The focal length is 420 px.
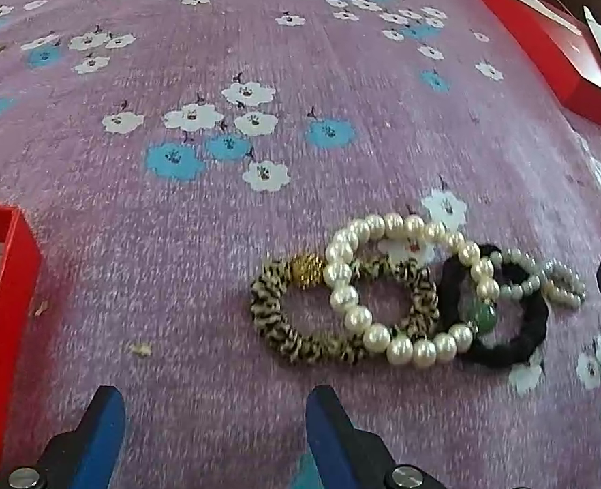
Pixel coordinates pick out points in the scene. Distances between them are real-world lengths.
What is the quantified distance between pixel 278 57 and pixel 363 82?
0.174 feet

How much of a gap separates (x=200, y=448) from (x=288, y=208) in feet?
0.324

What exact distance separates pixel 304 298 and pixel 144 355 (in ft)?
0.195

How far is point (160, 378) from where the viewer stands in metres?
0.121

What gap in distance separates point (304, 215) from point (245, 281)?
0.131 ft

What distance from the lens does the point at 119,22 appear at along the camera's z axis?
24.5 cm

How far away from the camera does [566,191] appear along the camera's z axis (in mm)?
225

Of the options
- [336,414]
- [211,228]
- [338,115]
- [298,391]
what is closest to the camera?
[336,414]

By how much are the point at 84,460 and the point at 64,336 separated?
0.062 metres

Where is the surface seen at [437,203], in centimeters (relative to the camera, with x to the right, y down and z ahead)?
(6.5, -2.0, 19.0)

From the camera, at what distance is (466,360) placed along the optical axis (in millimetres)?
147

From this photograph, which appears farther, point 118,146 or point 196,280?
point 118,146

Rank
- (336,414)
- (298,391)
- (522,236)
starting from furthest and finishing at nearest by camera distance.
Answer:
1. (522,236)
2. (298,391)
3. (336,414)

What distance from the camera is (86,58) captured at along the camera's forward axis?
215 millimetres

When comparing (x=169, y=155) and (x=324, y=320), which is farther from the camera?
(x=169, y=155)

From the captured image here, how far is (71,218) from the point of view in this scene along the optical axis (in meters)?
0.148

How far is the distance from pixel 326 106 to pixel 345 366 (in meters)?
0.139

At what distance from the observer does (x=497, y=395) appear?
0.464 feet

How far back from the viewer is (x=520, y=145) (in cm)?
23.9

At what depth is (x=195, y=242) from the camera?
0.502 ft

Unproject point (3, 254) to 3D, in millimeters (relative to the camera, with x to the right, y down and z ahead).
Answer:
(-89, 1, 104)

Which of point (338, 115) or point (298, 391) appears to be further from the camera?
point (338, 115)

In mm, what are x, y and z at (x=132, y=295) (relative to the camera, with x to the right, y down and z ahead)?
(-58, 17, 135)
